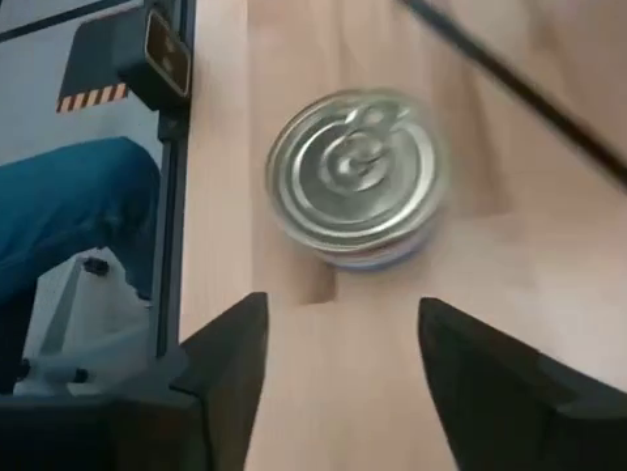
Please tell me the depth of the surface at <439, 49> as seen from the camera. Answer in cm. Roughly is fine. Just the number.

26

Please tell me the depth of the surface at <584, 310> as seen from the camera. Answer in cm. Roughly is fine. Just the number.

18

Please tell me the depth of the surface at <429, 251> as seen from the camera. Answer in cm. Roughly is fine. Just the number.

21

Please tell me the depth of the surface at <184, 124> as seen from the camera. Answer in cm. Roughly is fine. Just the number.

29

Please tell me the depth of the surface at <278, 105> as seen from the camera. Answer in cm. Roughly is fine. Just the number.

28

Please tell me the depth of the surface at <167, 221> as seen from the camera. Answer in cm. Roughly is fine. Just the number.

27

